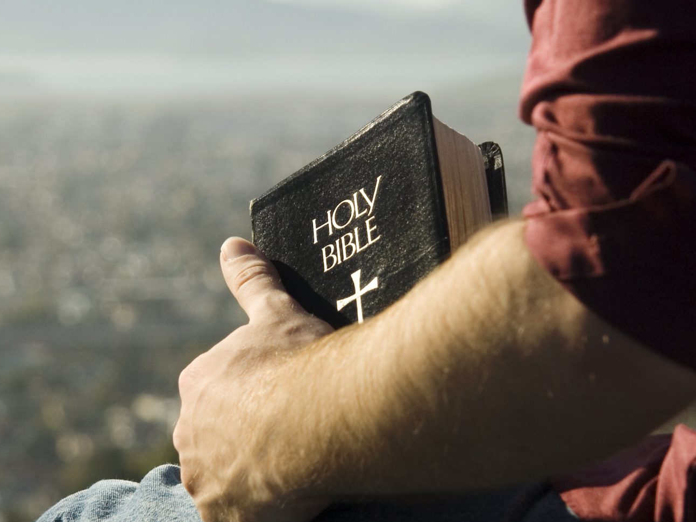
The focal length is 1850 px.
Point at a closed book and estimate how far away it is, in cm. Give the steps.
Position in the image: (377, 213)
Edge pixels: (281, 273), (493, 144)
Span in the image = √((493 − 281)² + (273 − 144)²) = 248 px
Real span ≈ 13.5 cm
Depth = focal length × real span ÷ span in the image = 1850 × 13.5 ÷ 248 = 100.7 cm
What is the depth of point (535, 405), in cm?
81.8
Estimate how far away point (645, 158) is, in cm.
78.5
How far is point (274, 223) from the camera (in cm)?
108.4
